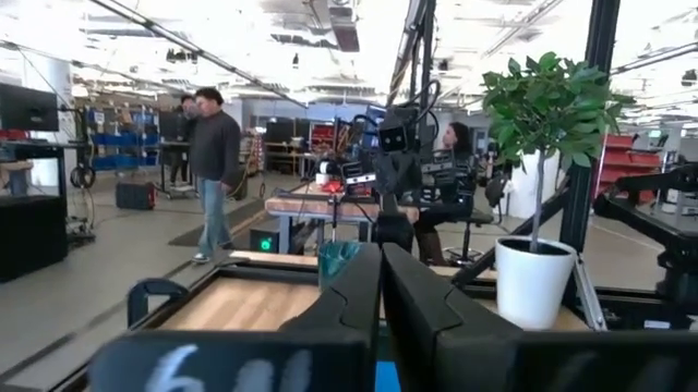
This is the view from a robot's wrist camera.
Seen from the camera, point (585, 146) lies at a depth of 2.0 ft.
Seen from the camera, point (266, 135) lies at a depth of 17.1 ft.
Seen from the camera, the table near (316, 206) lies at a depth of 5.7 ft.
Seen from the camera, point (331, 52) lies at a depth of 16.3 ft.
